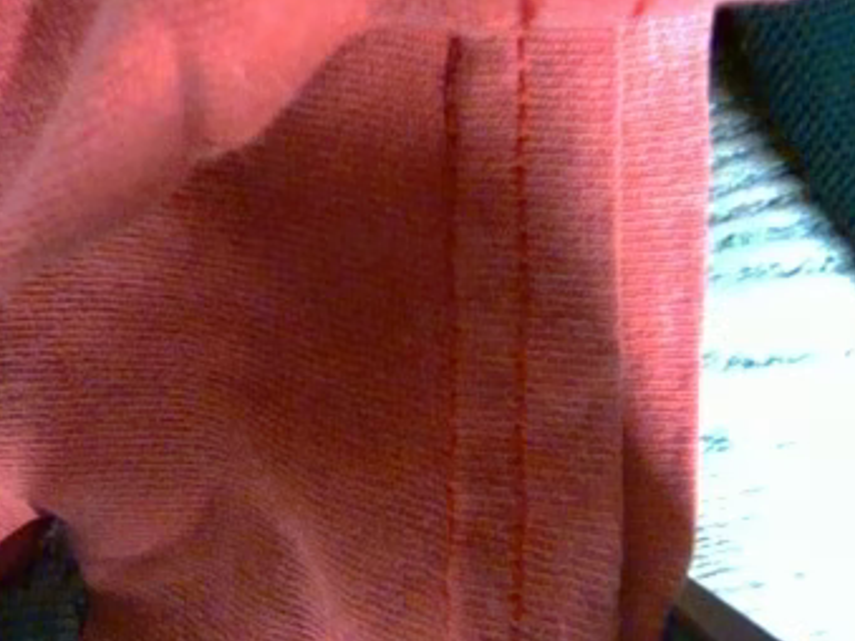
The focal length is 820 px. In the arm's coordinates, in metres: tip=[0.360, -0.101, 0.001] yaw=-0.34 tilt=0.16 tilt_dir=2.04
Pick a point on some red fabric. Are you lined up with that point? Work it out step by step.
Red fabric: at (114, 152)
Going straight down, the gripper lands at: (316, 566)
Offset right in the picture: about -0.017 m
Offset up in the picture: about 0.049 m
Picture right, in the arm's axes = (cos(yaw), sin(yaw)) = (cos(-0.34), sin(-0.34)) = (0.943, -0.333)
Picture up, in the arm's axes = (-sin(yaw), cos(yaw)) = (0.333, 0.943)
Move = offset right * picture right + offset up * picture up = -0.017 * (0.943, -0.333) + 0.049 * (0.333, 0.943) = (0.000, 0.052) m
New position = tip + move = (0.360, -0.101) + (0.000, 0.052) = (0.360, -0.049) m
Distance to move = sqrt(0.000^2 + 0.052^2) = 0.052 m
Lined up (within 0.02 m)? 0.052 >= 0.02, so no
